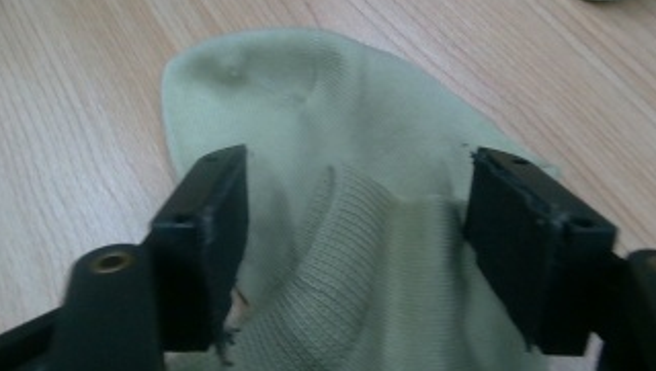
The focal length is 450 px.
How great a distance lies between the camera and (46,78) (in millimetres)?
121

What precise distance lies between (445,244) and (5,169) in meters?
0.11

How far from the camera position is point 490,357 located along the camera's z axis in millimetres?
87

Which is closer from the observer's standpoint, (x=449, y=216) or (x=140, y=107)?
(x=449, y=216)

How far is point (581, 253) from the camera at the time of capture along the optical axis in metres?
0.07

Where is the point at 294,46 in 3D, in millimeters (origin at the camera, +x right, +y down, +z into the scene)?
(-8, -32, 102)

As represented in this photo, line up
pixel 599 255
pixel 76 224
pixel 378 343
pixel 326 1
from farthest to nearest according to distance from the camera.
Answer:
pixel 326 1 > pixel 76 224 > pixel 378 343 > pixel 599 255

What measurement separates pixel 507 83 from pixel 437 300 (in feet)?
0.23

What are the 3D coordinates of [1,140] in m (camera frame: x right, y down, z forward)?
(-0.087, -0.012, 0.114)

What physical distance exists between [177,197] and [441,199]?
53 mm

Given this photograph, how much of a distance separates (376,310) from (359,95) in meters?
0.05

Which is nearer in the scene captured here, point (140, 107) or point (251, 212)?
point (251, 212)

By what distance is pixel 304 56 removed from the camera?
102 millimetres

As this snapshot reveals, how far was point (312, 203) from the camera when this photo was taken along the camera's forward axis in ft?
0.31

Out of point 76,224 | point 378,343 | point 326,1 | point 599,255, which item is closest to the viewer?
point 599,255

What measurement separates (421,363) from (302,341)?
2.2 centimetres

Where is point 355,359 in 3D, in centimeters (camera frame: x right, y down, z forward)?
(0.5, 3.3, 8.5)

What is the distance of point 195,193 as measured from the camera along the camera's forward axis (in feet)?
0.24

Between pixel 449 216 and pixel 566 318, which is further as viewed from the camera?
pixel 449 216

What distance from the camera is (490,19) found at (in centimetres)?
13.3

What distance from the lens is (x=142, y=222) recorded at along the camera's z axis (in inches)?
4.28

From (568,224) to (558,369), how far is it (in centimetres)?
3.9

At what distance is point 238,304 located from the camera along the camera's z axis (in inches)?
3.61
